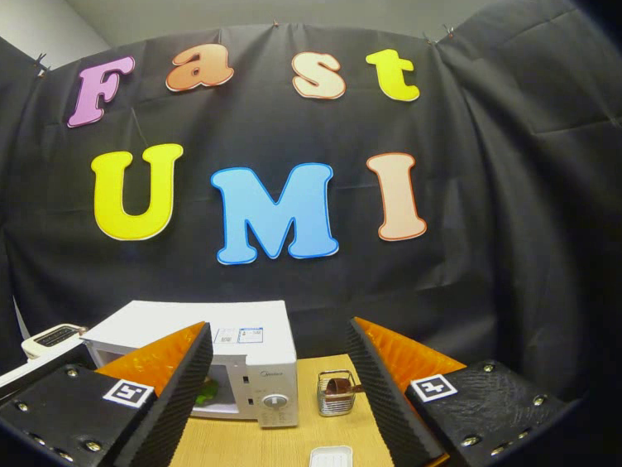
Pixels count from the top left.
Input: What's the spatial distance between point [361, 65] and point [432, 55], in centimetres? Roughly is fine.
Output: Around 40 cm.
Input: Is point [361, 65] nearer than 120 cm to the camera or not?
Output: Yes
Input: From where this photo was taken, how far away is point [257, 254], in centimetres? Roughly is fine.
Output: I'd say 74 cm.
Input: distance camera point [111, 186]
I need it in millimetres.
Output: It's about 599 mm away.
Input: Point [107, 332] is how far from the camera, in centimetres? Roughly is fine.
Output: 37 cm from the camera.
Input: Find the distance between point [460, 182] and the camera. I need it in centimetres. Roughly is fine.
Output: I'd estimate 81 cm.
